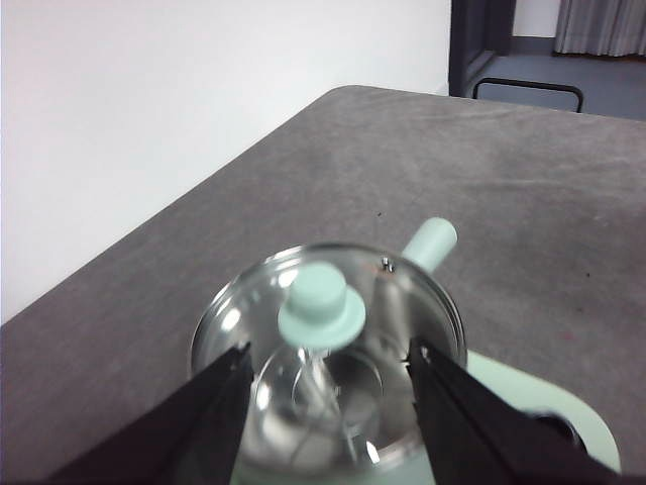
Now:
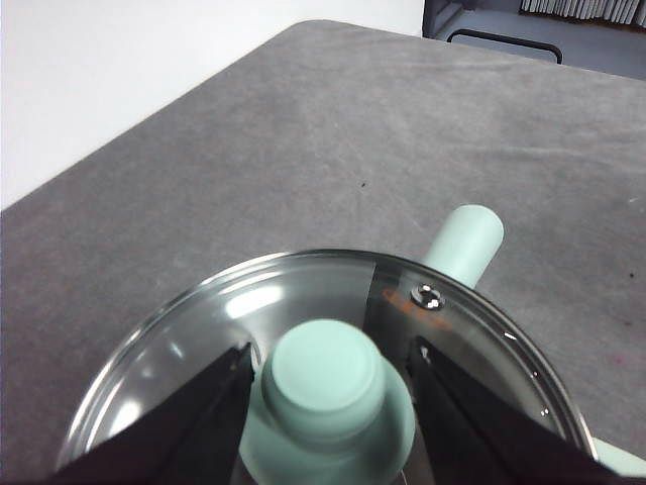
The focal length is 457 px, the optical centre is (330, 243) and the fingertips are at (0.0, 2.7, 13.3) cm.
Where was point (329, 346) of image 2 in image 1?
[321, 276]
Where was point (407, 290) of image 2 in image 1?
[376, 263]
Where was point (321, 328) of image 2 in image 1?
[319, 269]
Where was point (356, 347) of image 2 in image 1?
[334, 276]
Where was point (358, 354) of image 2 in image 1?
[335, 279]
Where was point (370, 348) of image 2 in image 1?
[341, 277]
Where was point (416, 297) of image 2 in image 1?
[380, 266]
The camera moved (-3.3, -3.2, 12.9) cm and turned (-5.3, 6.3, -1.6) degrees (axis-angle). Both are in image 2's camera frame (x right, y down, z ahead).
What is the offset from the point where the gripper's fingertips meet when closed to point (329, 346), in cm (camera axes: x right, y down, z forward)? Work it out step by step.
Match in image 1: (321, 276)
Lens distortion: small
With the camera's turn undone = (321, 276) rotated by (5.3, -6.3, 1.6) degrees = (270, 233)
Shift in y = 233 - 346 = -113 px
Pixels from centre = 233 - 243 = -10 px
Depth = (focal length * move down - pixels from centre * move ahead) / shift = (457 * (-3.2) - (-10) * 12.9) / (-113) = (-1462.4 - (-129)) / (-113) = -1333.4 / (-113) = 11.8 cm
Right of the camera = (x - centre x) * depth / focal length = (329 - 330) * 11.8 / 457 = 0.0 cm
Down from the camera = (y - centre y) * depth / focal length = (346 - 243) * 11.8 / 457 = 2.7 cm
Offset = (right, down, depth) - fingertips = (0.0, 2.7, 11.8) - (0.0, 2.7, 13.3) = (0.0, 0.0, -1.5) cm
Is that point where the fingertips would close? yes
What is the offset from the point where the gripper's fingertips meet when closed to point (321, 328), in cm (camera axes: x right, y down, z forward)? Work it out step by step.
Match in image 1: (319, 269)
Lens distortion: small
With the camera's turn undone = (319, 269) rotated by (5.3, -6.3, 1.6) degrees = (268, 226)
Shift in y = 226 - 328 = -102 px
Pixels from centre = 226 - 243 = -17 px
Depth = (focal length * move down - pixels from centre * move ahead) / shift = (457 * (-3.2) - (-17) * 12.9) / (-102) = (-1462.4 - (-219.3)) / (-102) = -1243.1 / (-102) = 12.2 cm
Right of the camera = (x - centre x) * depth / focal length = (321 - 330) * 12.2 / 457 = -0.2 cm
Down from the camera = (y - centre y) * depth / focal length = (328 - 243) * 12.2 / 457 = 2.3 cm
Offset = (right, down, depth) - fingertips = (-0.2, 2.3, 12.2) - (0.0, 2.7, 13.3) = (-0.2, -0.4, -1.1) cm
Is that point where the fingertips would close? yes
